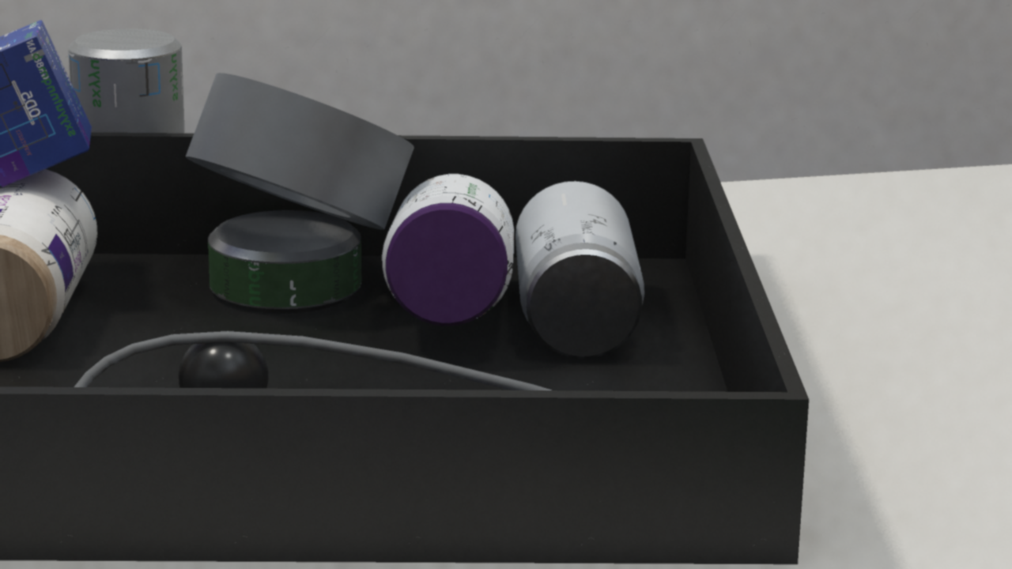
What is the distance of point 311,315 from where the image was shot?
1160 millimetres

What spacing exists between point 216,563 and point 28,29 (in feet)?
1.287

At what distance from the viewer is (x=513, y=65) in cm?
172.3

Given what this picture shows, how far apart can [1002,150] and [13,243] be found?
3.465 feet

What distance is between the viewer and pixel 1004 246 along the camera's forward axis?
1304mm

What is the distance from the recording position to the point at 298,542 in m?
0.885

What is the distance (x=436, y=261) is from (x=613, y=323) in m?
0.097

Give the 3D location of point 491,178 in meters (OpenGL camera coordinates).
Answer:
(-0.009, 0.062, -1.244)

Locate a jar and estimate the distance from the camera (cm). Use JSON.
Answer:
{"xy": [450, 250], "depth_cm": 107.2}

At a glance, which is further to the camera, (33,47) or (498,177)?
(498,177)

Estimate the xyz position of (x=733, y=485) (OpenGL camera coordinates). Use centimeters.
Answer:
(9.4, -8.3, -88.1)

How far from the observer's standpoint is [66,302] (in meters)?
1.102

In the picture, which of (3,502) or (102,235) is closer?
(3,502)

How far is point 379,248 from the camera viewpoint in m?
1.256

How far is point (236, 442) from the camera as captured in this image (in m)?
0.870

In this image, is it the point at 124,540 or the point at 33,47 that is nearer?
the point at 124,540

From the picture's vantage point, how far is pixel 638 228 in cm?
125.6

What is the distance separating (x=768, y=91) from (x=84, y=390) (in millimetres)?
1024
